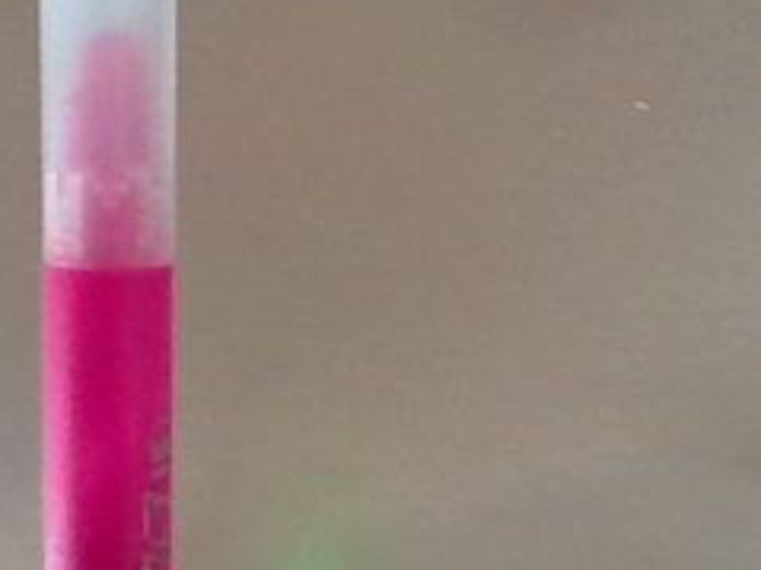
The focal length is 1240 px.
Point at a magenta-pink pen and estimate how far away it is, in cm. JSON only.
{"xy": [109, 1], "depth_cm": 13.4}
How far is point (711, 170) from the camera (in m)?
0.346
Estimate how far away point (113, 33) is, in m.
0.134
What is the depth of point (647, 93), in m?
0.328
